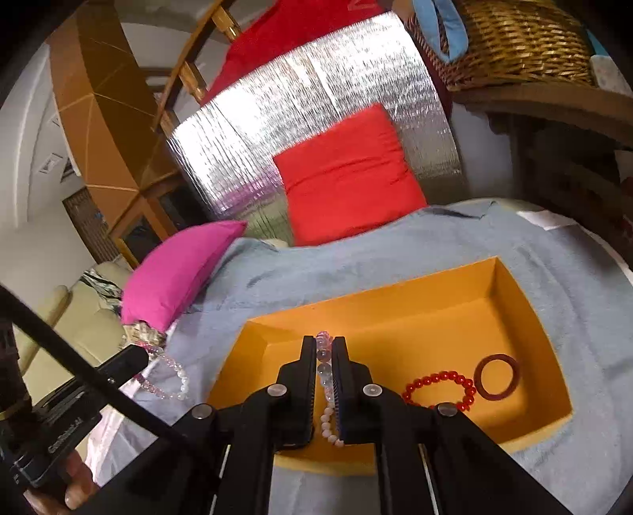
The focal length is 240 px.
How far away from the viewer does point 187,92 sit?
2.293ft

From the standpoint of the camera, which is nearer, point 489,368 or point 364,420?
point 364,420

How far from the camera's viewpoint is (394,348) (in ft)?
0.914

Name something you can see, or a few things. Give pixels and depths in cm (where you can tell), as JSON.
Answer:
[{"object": "pale pink bead bracelet", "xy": [326, 380]}, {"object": "orange open box", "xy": [514, 285], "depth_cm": 19.1}, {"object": "dark red ring", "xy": [497, 376]}, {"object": "red bead bracelet", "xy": [439, 386]}, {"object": "red cushion", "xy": [348, 174], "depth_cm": 64.4}, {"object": "pink cushion", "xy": [178, 269], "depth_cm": 51.5}]

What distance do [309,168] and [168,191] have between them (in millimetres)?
607

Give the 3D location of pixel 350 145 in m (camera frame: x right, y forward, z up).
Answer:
(0.088, 0.641, 0.397)

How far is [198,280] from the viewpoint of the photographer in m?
0.529

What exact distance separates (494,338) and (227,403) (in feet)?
1.115

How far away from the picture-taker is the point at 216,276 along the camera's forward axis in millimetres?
584

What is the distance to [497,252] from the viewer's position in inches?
11.95

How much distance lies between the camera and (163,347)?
60.3 centimetres

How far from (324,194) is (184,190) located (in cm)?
66.2

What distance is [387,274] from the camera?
0.398 metres

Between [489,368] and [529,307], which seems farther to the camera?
[489,368]

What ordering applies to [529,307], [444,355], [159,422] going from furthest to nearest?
[444,355] > [529,307] > [159,422]

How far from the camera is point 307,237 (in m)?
0.684

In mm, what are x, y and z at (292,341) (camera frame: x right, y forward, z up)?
(-43, 370, -97)

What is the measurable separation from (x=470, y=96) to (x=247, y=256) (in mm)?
745
